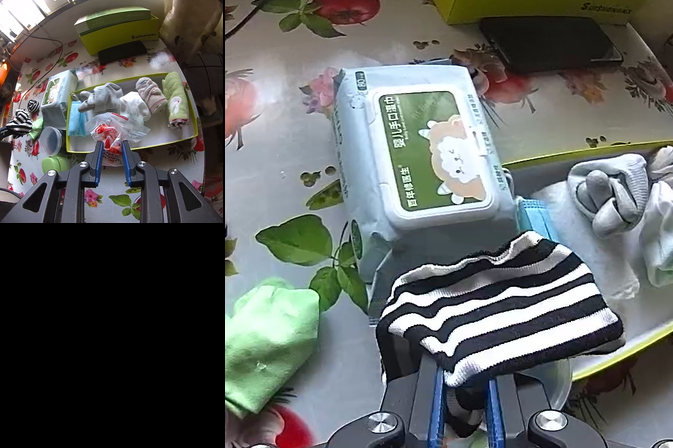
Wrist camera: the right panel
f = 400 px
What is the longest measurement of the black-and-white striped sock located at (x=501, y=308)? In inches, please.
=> It comes to about 2.8 inches.
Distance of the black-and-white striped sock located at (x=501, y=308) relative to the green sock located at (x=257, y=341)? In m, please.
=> roughly 0.162 metres
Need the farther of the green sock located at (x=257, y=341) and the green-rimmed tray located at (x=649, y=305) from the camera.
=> The green-rimmed tray is more distant.
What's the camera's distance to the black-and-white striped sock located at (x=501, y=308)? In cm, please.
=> About 11.3 centimetres.
